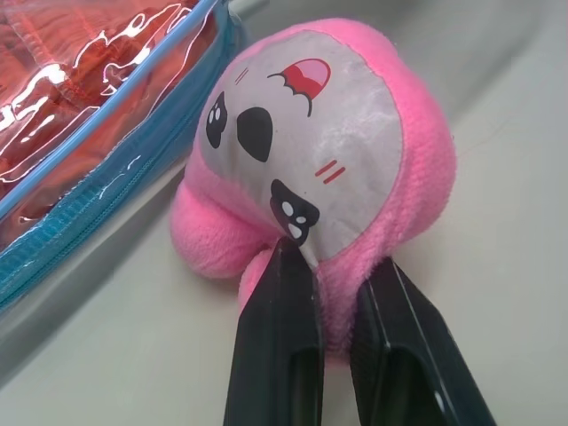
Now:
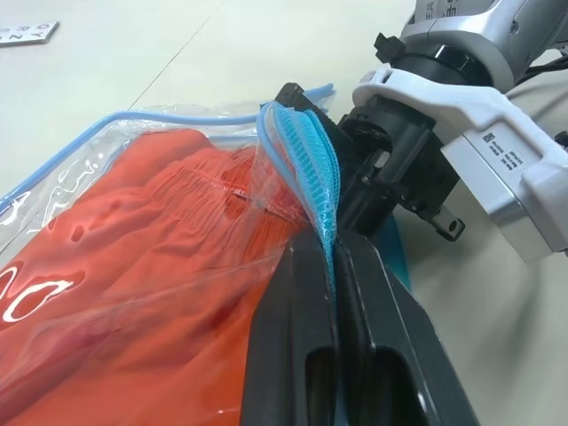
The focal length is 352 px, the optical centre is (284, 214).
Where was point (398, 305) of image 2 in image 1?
on the gripper
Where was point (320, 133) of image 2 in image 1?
out of view
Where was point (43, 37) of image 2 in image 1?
out of view
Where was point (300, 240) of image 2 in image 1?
on the gripper
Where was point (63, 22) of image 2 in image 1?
out of view
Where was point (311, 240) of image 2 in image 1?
on the gripper
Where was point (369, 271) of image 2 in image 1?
on the gripper
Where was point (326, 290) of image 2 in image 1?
on the gripper
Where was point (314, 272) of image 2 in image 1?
on the gripper
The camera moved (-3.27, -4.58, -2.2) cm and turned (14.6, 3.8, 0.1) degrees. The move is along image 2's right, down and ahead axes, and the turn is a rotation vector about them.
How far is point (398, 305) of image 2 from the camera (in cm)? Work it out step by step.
In image 1: it moves with the camera, so can't triangulate
Depth by eye ~ 6.3 cm
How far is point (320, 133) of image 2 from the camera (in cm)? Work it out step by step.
In image 1: out of view, so can't triangulate
Depth by eye ~ 10.5 cm
